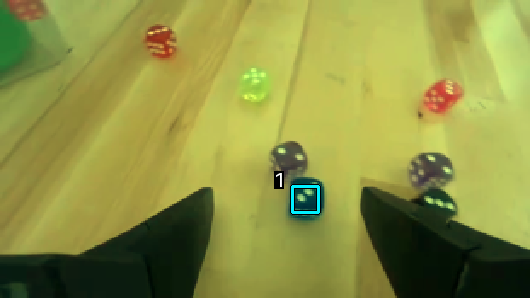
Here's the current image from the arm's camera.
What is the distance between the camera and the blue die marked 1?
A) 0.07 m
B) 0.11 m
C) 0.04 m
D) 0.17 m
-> B) 0.11 m
